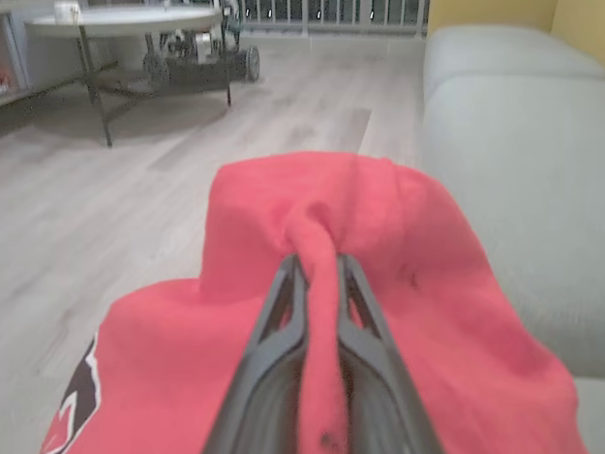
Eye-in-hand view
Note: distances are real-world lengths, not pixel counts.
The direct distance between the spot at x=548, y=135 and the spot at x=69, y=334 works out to 1016 millimetres.
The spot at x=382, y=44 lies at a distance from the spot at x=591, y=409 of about 3677 millimetres.
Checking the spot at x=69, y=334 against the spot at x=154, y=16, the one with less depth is the spot at x=69, y=334.
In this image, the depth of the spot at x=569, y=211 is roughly 618 millimetres.
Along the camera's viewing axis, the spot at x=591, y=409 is 340 millimetres out.
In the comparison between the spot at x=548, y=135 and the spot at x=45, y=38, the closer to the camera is the spot at x=548, y=135.
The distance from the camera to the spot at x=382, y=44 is 3646 millimetres.
